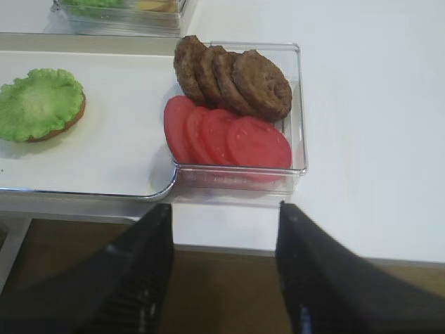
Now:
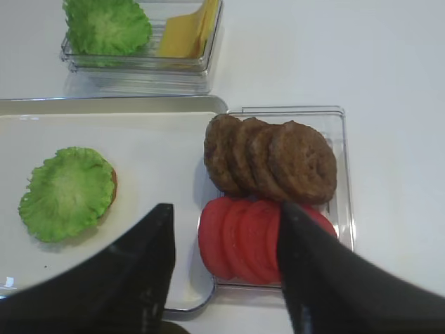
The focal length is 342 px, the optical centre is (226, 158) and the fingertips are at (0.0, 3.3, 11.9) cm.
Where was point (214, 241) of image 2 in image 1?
[177, 127]
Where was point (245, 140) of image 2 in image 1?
[212, 57]
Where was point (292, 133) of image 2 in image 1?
[254, 58]
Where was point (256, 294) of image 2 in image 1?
[215, 194]
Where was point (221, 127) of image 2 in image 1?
[191, 42]
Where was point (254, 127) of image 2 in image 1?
[221, 51]
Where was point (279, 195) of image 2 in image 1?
[240, 101]
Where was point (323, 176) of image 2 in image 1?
[279, 97]
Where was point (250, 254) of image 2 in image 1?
[211, 145]
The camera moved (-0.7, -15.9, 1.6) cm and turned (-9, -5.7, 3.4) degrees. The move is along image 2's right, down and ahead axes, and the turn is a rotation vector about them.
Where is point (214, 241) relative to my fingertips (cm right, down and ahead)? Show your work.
Match in image 1: (177, 127)
Lens distortion: small
Corrected for the turn = (177, 127) rotated by (9, 5.7, -3.4) degrees = (207, 74)
Parallax in y = 74 - 241 = -167 px
Pixels from centre = 74 - 158 = -84 px
Depth = (focal length * move down - pixels from centre * move ahead) / parallax = (342 * (-15.9) - (-84) * 1.6) / (-167) = (-5437.8 - (-134.4)) / (-167) = -5303.4 / (-167) = 31.8 cm
Right of the camera = (x - centre x) * depth / focal length = (214 - 226) * 31.8 / 342 = -1.1 cm
Down from the camera = (y - centre y) * depth / focal length = (241 - 158) * 31.8 / 342 = 7.7 cm
Offset = (right, down, depth) - fingertips = (-1.1, 7.7, 31.8) - (0.0, 3.3, 11.9) = (-1.1, 4.4, 19.9) cm
Would the fingertips close on that exact spot? no
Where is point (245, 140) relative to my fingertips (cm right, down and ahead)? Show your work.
Match in image 1: (212, 57)
Lens distortion: small
Corrected for the turn = (212, 57) rotated by (9, 5.7, -3.4) degrees = (238, -5)
Parallax in y = -5 - 140 = -145 px
Pixels from centre = -5 - 158 = -163 px
Depth = (focal length * move down - pixels from centre * move ahead) / parallax = (342 * (-15.9) - (-163) * 1.6) / (-145) = (-5437.8 - (-260.8)) / (-145) = -5177 / (-145) = 35.7 cm
Right of the camera = (x - centre x) * depth / focal length = (245 - 226) * 35.7 / 342 = 2.0 cm
Down from the camera = (y - centre y) * depth / focal length = (140 - 158) * 35.7 / 342 = -1.9 cm
Offset = (right, down, depth) - fingertips = (2.0, -1.9, 35.7) - (0.0, 3.3, 11.9) = (2.0, -5.2, 23.8) cm
Would the fingertips close on that exact spot? no
